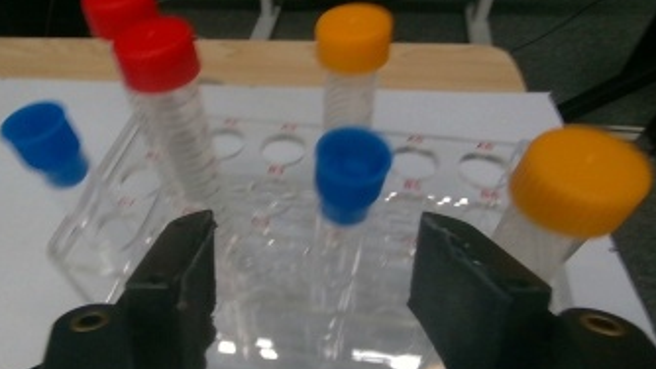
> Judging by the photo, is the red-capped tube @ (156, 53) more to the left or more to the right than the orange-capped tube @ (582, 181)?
Left
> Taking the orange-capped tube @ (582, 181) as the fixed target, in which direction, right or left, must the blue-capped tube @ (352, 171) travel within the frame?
Right
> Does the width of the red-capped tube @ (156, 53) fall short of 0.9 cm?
No
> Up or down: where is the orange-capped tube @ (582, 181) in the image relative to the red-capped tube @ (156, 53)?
Down
